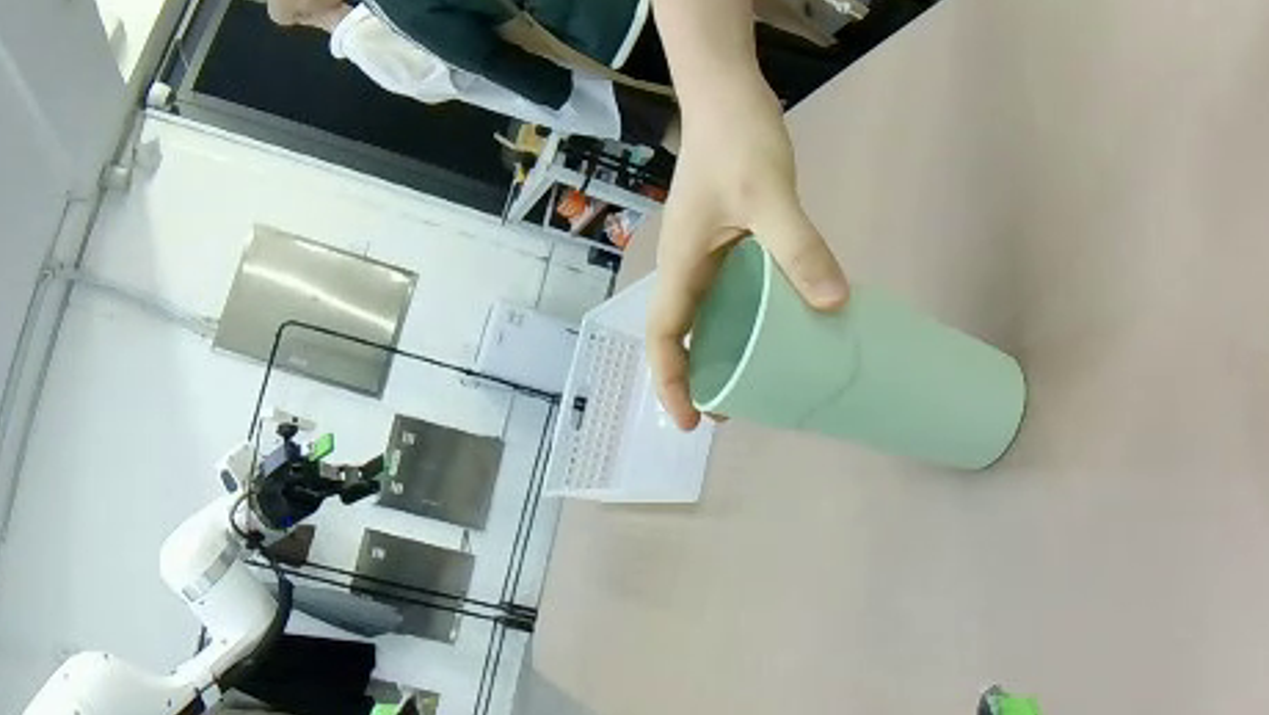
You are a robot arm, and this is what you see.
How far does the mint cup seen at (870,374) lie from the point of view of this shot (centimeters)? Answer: approx. 45.6 centimeters
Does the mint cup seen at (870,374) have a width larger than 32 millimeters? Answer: yep
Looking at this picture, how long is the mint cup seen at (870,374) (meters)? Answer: approx. 0.170 meters
